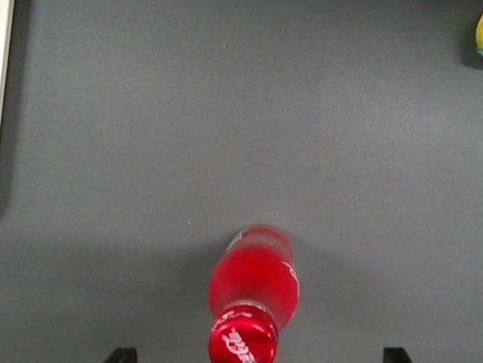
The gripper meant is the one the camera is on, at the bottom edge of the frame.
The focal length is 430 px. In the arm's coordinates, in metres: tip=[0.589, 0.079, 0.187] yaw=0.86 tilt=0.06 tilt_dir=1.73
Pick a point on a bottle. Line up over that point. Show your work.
Bottle: pixel (253, 286)
Where the gripper would land: (256, 346)
Gap right in the image ≈ -0.002 m
Gap up in the image ≈ 0.013 m
Image right, in the arm's axes = (cos(yaw), sin(yaw)) = (cos(0.86), sin(0.86)) = (0.652, 0.758)
Image up, in the arm's axes = (-sin(yaw), cos(yaw)) = (-0.758, 0.652)
Move = gap right * image right + gap up * image up = -0.002 * (0.652, 0.758) + 0.013 * (-0.758, 0.652) = (-0.011, 0.007) m
Target = tip + move = (0.589, 0.079) + (-0.011, 0.007) = (0.578, 0.086) m
Distance to move = sqrt((-0.011)^2 + 0.007^2) = 0.013 m
Already lined up (within 0.02 m)? 0.013 < 0.02, so yes
